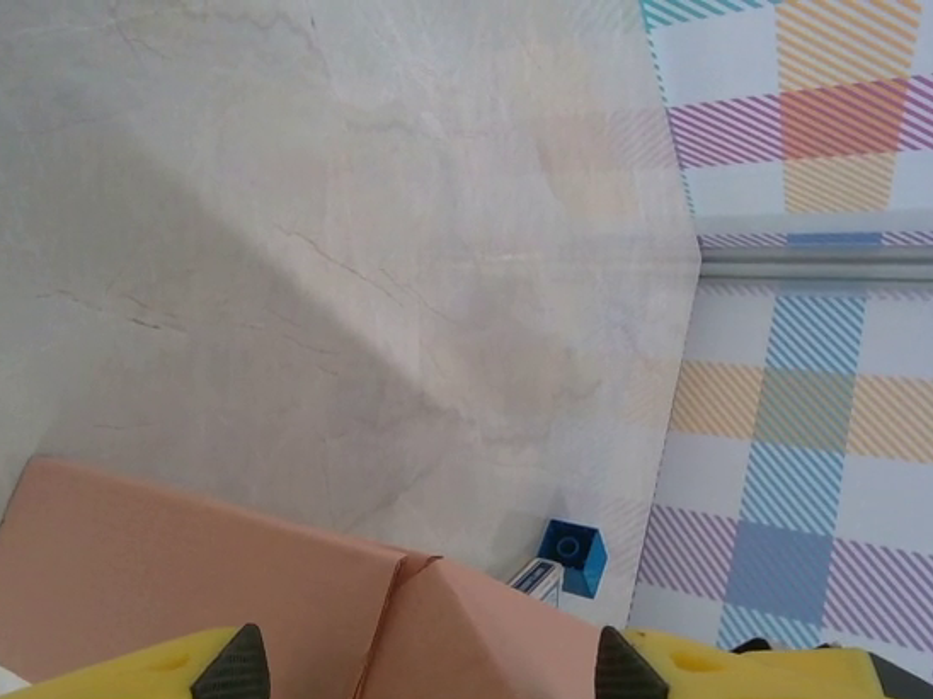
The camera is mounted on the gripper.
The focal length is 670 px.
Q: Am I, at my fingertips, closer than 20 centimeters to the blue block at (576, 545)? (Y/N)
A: N
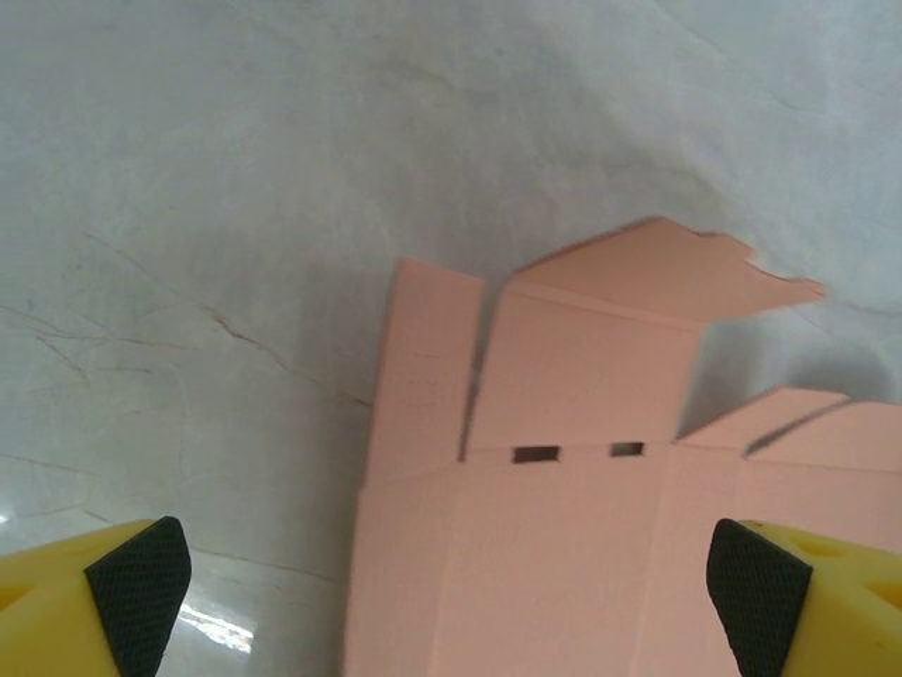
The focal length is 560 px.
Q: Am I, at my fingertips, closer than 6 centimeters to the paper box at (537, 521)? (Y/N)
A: N
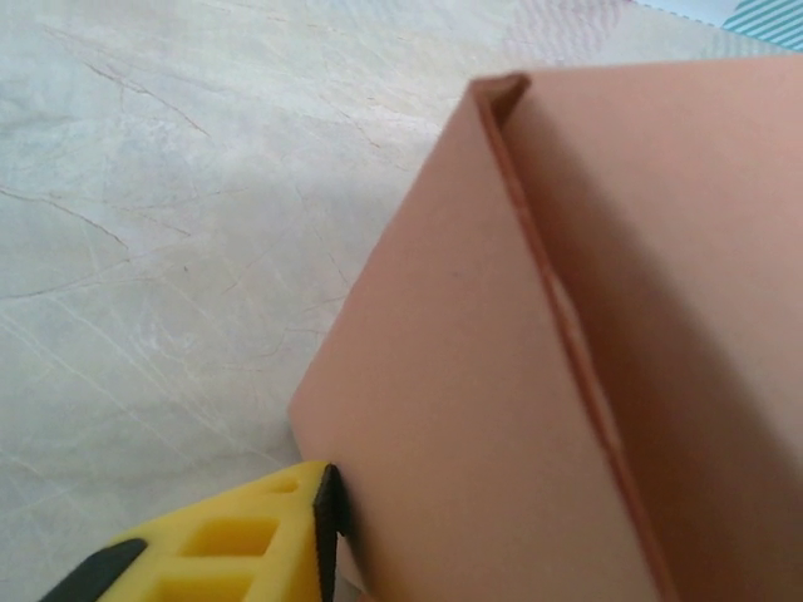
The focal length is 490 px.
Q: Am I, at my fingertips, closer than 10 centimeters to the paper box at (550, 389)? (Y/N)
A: Y
